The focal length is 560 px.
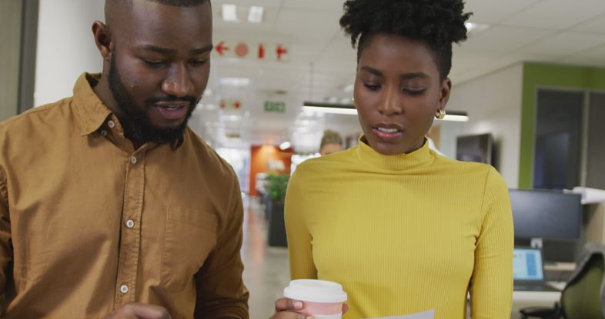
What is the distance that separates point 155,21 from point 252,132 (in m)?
22.6

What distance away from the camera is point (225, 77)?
9795 millimetres

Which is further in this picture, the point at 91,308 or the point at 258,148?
the point at 258,148

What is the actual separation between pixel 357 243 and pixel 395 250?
8 cm

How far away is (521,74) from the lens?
737 centimetres

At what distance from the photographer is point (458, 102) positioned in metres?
9.62

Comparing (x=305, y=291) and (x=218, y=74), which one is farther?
(x=218, y=74)

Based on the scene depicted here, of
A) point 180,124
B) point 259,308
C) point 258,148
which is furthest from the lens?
point 258,148

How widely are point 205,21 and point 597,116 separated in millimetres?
7631

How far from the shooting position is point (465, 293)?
1104 millimetres

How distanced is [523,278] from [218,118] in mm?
14446

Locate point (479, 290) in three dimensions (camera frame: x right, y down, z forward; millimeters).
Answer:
(354, 261, 1091)

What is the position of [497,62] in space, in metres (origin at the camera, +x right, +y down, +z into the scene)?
(2.65, -1.32, 7.49)

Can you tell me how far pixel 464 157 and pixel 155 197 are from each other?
8153mm

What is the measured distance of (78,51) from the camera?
376 centimetres

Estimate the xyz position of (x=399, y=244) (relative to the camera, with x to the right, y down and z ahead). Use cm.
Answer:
(19, 17, 109)

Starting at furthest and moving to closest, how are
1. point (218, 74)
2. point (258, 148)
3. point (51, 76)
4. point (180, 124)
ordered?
point (258, 148), point (218, 74), point (51, 76), point (180, 124)

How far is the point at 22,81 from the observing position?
9.30ft

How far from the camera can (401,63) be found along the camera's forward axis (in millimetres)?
1087

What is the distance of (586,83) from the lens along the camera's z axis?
7488 millimetres

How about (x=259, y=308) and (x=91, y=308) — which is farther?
(x=259, y=308)

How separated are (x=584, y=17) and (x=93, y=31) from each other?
207 inches

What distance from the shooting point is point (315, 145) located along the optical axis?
25.0 metres
